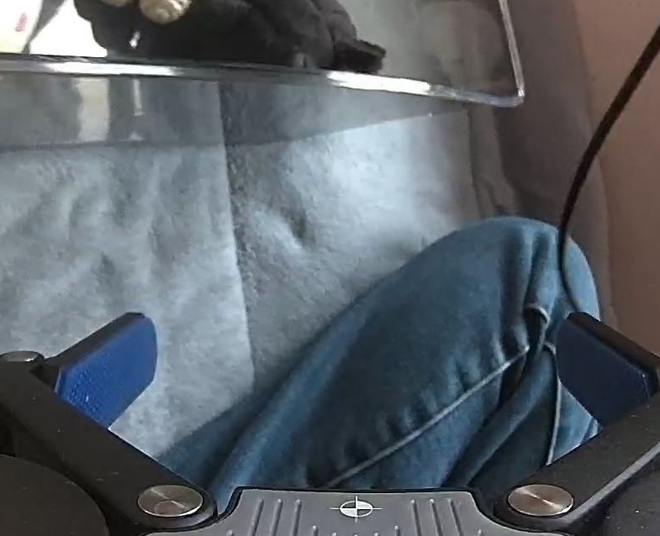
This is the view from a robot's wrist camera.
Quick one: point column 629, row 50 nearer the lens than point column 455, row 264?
No.
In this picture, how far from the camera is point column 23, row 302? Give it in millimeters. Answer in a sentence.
Point column 23, row 302 sits about 212 mm away.
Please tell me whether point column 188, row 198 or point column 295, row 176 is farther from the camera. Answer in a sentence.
Point column 295, row 176, it's more distant.
